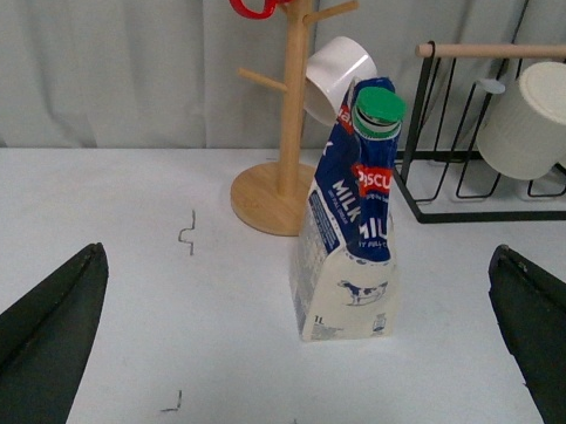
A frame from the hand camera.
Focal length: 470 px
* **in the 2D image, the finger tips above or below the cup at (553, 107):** below
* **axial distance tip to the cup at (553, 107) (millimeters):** 297
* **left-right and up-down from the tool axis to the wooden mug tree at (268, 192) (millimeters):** right by 16 and down by 235
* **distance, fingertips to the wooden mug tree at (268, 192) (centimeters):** 42.6
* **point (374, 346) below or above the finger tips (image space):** below
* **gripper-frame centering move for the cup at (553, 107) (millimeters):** right by 263 and down by 103
